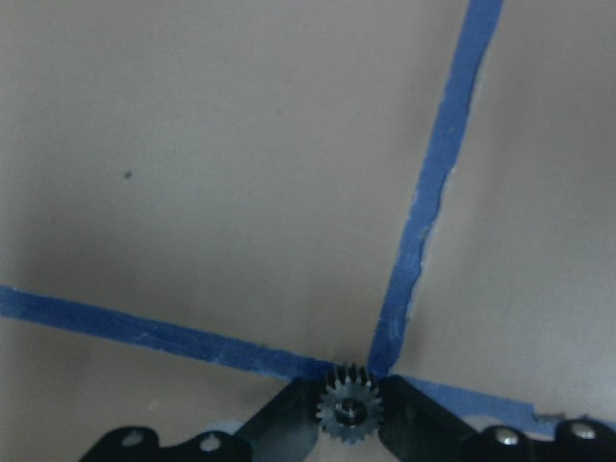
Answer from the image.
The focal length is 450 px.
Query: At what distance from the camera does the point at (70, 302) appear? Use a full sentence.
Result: Seen from the camera, the point at (70, 302) lies at a depth of 14.4cm.
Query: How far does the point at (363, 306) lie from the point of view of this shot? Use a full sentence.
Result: The distance between the camera and the point at (363, 306) comes out to 14.6cm.
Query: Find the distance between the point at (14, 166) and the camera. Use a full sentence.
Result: Along the camera's viewing axis, the point at (14, 166) is 13.8cm out.
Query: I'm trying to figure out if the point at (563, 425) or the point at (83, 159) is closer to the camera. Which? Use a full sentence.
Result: Of the point at (563, 425) and the point at (83, 159), nearest the camera position is the point at (563, 425).
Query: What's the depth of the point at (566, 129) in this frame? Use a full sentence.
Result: The point at (566, 129) appears at a camera distance of 13.8cm.
